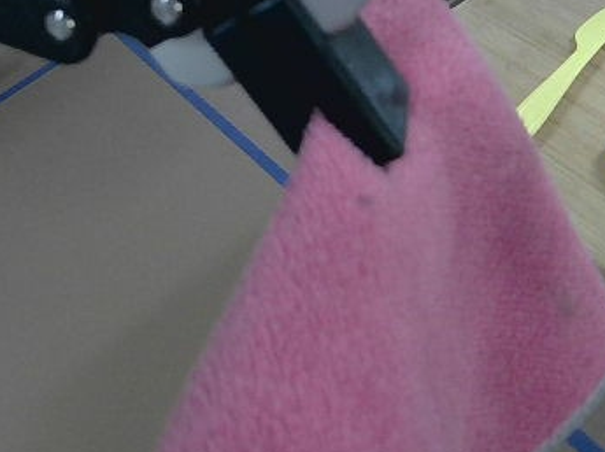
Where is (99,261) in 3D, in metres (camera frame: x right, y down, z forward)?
(-0.146, 0.026, 0.574)

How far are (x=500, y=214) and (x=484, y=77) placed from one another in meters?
0.032

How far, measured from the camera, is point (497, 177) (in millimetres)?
186

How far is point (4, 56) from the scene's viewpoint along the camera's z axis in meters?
0.735

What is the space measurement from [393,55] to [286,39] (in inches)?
1.52

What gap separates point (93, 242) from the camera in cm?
58.5

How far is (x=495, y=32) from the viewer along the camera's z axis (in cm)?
60.9

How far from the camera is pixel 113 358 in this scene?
0.527 m

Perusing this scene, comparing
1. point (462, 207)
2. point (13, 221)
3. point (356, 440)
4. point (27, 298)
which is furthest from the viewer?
point (13, 221)

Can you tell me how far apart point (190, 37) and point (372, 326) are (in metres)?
0.060

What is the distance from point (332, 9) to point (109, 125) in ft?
1.781

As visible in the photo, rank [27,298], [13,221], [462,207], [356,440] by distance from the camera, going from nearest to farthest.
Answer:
[356,440], [462,207], [27,298], [13,221]

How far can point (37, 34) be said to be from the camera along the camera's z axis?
0.473ft

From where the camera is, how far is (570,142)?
0.539m

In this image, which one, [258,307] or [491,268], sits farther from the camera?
[491,268]

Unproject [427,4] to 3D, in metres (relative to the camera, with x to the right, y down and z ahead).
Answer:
(0.027, -0.049, 0.178)

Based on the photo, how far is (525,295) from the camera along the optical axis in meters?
0.201

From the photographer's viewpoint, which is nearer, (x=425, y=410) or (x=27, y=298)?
(x=425, y=410)

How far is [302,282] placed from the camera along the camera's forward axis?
0.139m

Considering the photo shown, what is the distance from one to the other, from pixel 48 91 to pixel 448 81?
584 mm

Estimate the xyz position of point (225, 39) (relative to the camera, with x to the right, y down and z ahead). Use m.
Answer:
(-0.014, -0.033, 0.142)

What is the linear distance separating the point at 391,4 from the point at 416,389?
0.263 feet

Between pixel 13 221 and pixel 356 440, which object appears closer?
pixel 356 440
